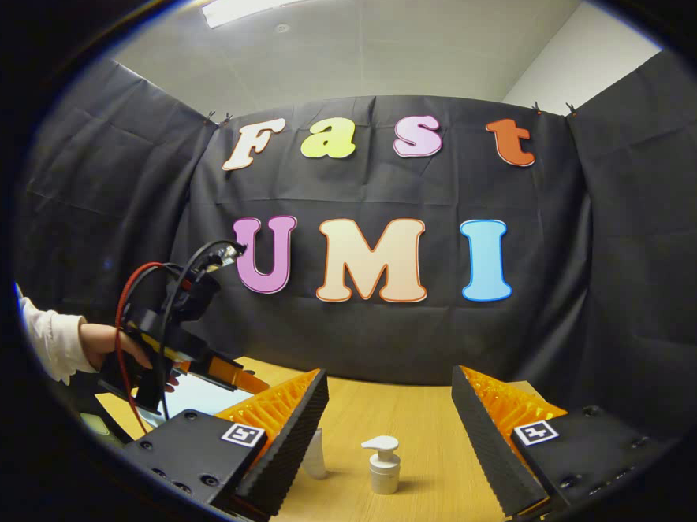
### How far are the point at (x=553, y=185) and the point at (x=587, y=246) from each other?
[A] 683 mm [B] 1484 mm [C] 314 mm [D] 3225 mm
[C] 314 mm

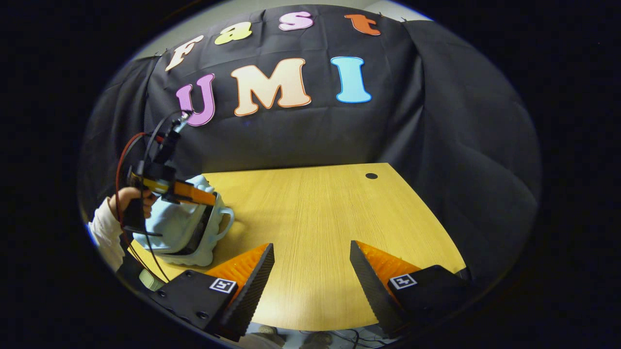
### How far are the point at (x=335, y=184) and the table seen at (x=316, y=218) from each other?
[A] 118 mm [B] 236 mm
[B] 236 mm

